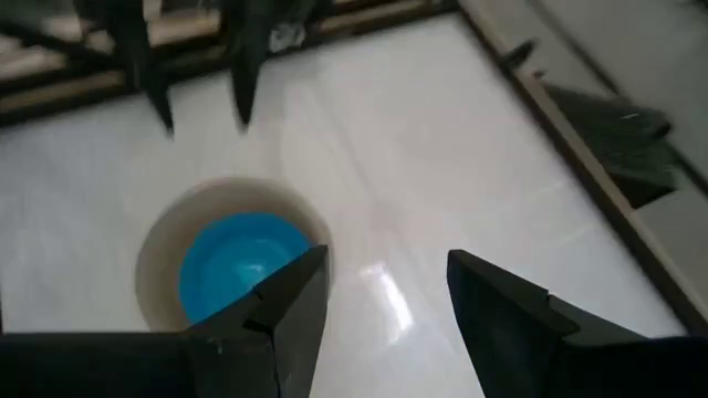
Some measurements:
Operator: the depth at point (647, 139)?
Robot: 90.2 centimeters
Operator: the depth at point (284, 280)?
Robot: 8.0 centimeters
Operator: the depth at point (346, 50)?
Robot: 61.4 centimeters
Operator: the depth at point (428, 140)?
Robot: 54.3 centimeters
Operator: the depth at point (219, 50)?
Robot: 53.0 centimeters
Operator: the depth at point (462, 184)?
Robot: 51.4 centimeters
